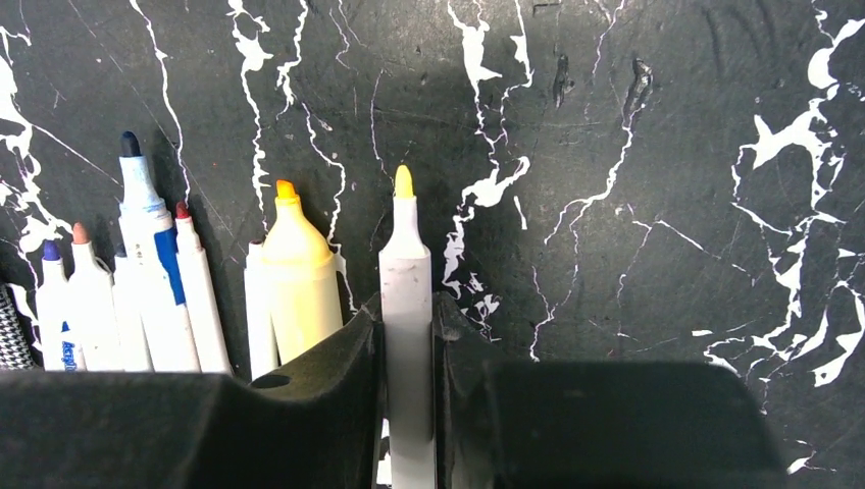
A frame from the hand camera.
[request] How far forward is the blue cap at (x=49, y=250), measured from the fingertips along where the gripper points?
[reply] Roughly 1.8 cm.
[request] How far must the jaws travel forward to reach the level of the yellow highlighter at (x=298, y=255)?
[reply] Roughly 0.6 cm.
[request] State the lateral offset of the yellow highlighter at (x=298, y=255) with respect to the gripper tips.
[reply] Left 3.4 cm.
